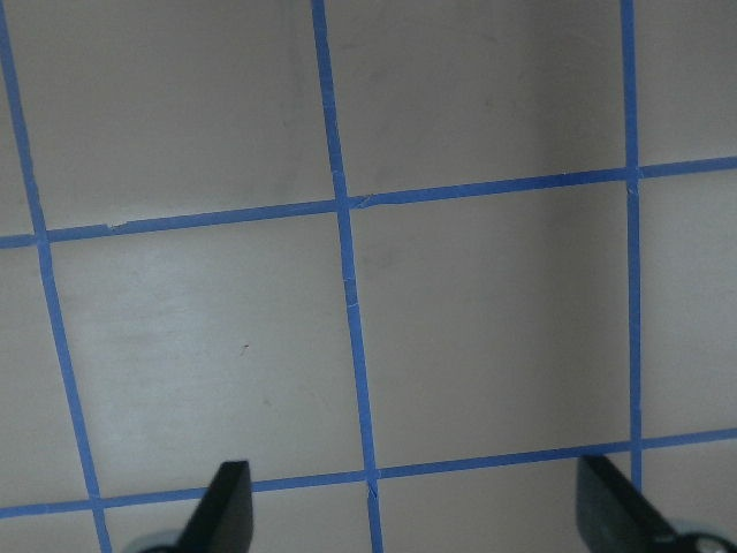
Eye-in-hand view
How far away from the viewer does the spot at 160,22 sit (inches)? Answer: 16.1 in
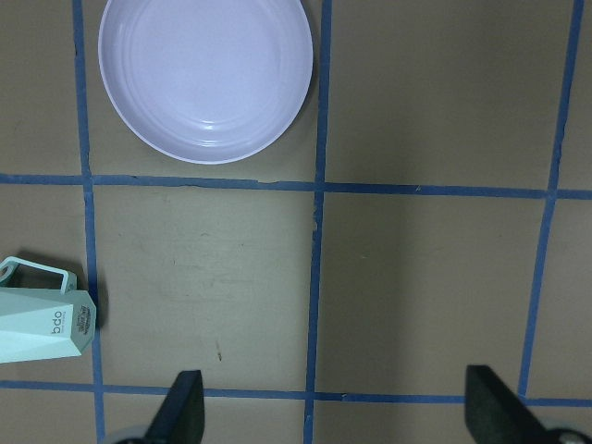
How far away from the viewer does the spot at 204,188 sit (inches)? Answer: 17.6 in
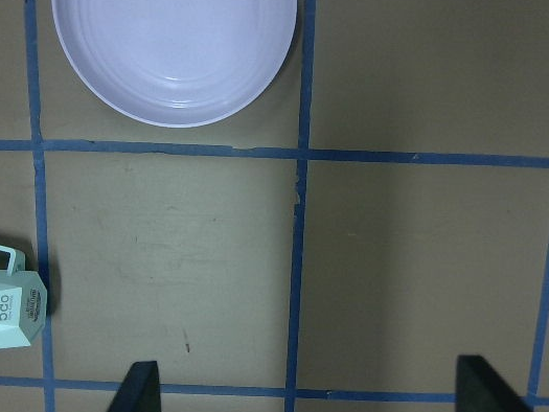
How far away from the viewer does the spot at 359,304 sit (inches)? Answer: 18.6 in
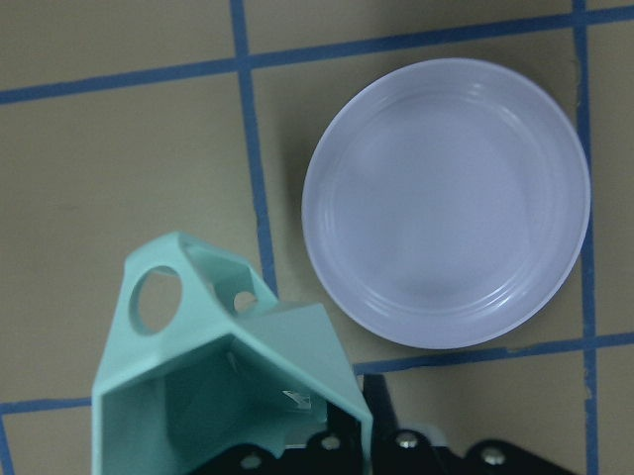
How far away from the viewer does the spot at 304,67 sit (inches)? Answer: 13.0 in
